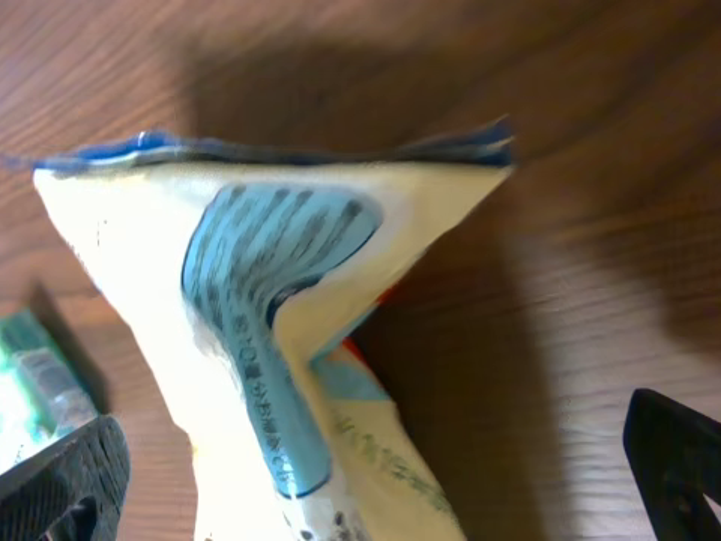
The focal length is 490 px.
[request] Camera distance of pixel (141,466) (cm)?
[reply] Close to 21.7 centimeters.
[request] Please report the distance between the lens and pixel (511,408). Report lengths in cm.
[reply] 13.3 centimeters, roughly.
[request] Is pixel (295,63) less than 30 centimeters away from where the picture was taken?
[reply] Yes.
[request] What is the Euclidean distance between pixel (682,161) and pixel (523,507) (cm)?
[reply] ~9.7 centimeters
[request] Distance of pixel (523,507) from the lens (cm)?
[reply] About 13.4 centimeters.
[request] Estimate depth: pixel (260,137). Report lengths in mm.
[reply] It's roughly 166 millimeters from the lens.
